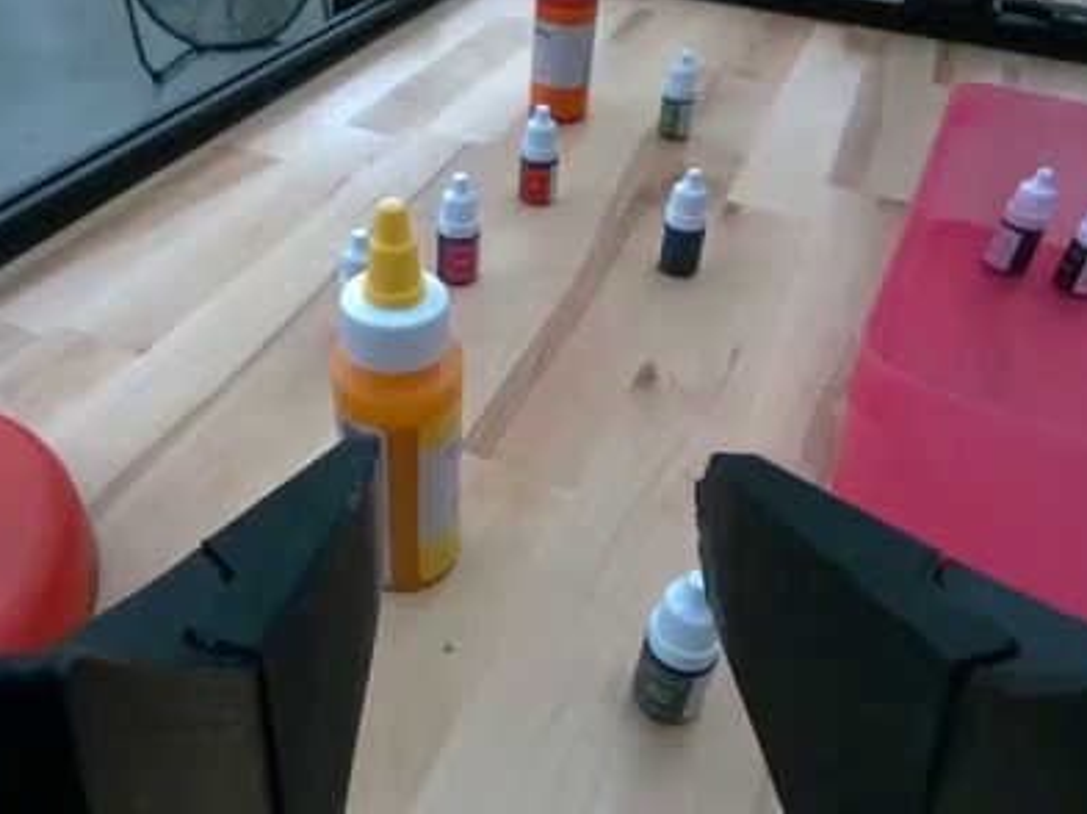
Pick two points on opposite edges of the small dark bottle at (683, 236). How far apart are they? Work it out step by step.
True size ~ 4.9 cm
Endpoints: (677, 276), (694, 169)
Size in the image = sqrt((694 - 677)**2 + (276 - 169)**2) = 108 px
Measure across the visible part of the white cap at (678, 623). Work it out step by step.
True size ~ 2.2 cm
Endpoints: (669, 586), (690, 672)
Size in the image = sqrt((690 - 669)**2 + (672 - 586)**2) = 89 px
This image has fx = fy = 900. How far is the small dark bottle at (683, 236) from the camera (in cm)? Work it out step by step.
Depth = focal length * true size / size in the image = 900 * 4.9 / 108 = 40.8 cm
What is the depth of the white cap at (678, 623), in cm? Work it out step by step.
Depth = focal length * true size / size in the image = 900 * 2.2 / 89 = 22.2 cm
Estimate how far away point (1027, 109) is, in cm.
40.3
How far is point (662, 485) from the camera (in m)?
0.308
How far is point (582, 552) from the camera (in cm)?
28.6
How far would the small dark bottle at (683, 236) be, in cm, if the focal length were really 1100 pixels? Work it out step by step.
Depth = focal length * true size / size in the image = 1100 * 4.9 / 108 = 49.9 cm
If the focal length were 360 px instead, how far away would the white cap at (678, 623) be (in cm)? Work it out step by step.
Depth = focal length * true size / size in the image = 360 * 2.2 / 89 = 8.9 cm
